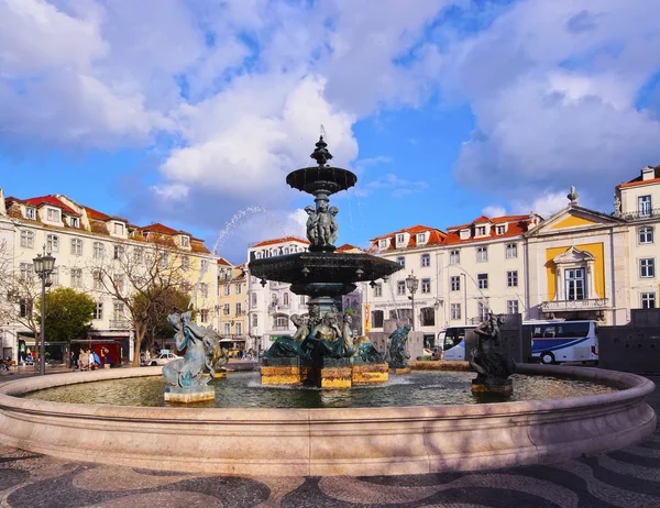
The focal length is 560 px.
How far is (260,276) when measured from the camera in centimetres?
1275

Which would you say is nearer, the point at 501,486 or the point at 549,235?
the point at 501,486

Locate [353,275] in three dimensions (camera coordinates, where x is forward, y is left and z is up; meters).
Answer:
(11.92, -0.50, -0.46)

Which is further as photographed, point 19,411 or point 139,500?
point 19,411

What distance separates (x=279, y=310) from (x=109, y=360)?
27685mm

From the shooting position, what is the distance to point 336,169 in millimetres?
12477

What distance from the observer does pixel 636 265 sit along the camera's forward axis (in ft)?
147

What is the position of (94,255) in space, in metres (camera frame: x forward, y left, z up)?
(49.09, 20.68, -0.14)

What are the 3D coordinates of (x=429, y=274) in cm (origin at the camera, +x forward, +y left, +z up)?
(5597, -995, -203)

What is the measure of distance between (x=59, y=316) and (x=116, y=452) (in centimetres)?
4032

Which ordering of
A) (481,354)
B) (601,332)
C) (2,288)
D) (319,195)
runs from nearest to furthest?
(481,354) → (319,195) → (601,332) → (2,288)

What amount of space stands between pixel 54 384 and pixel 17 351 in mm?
34816

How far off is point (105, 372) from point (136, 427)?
27.2ft

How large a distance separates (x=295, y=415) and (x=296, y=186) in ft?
27.4

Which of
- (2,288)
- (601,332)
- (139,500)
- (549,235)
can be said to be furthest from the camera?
(549,235)

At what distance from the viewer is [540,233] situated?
4950 centimetres

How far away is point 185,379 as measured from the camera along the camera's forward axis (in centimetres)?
814

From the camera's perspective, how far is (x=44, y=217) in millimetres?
45438

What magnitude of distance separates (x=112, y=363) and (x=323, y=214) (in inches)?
1204

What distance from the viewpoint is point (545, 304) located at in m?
47.8

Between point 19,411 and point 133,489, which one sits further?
point 19,411

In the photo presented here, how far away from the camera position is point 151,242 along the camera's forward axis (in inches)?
2072

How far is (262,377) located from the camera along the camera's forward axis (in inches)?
443
